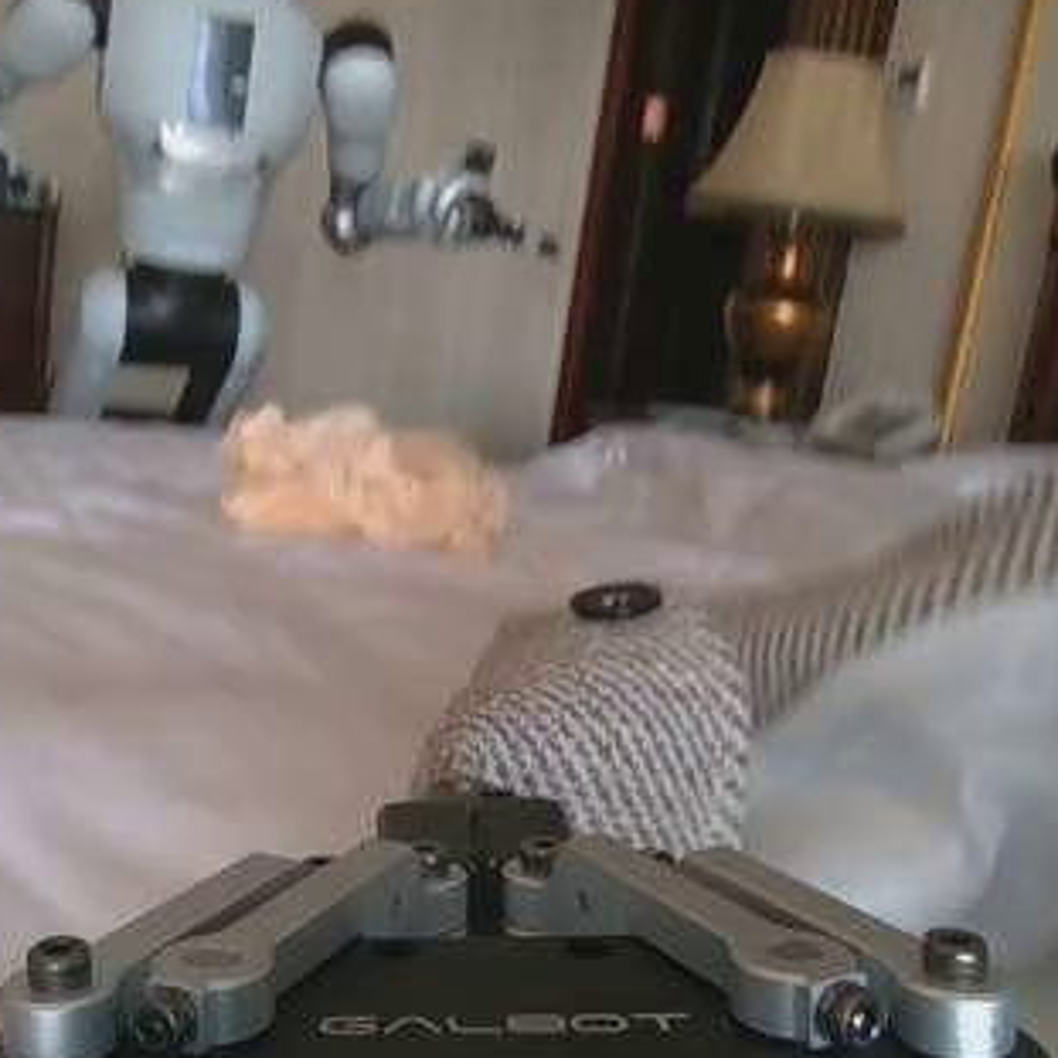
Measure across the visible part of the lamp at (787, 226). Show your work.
Actual size ≈ 60.4 cm
Edges: (731, 342), (870, 58)
Apparent size = √((870 - 731)² + (342 - 58)²) = 316 px
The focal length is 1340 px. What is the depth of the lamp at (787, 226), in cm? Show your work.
Depth = focal length × actual size / apparent size = 1340 × 60.4 / 316 = 256.1 cm
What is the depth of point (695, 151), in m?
3.878
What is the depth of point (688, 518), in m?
1.604
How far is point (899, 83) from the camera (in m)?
2.779
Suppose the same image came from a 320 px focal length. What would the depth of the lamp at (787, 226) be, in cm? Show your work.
Depth = focal length × actual size / apparent size = 320 × 60.4 / 316 = 61.2 cm
